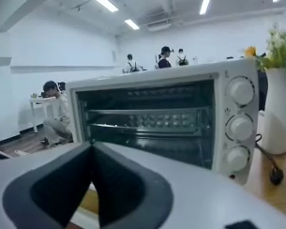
Camera distance of the surface at 46,2?
209 centimeters
Camera distance of the oven near 167,113?
32 centimeters
Camera distance of the surface at 26,113?
237 centimeters
Camera distance of the surface at 57,6?
241 centimeters
Camera distance of the surface at 89,127?
39 centimeters
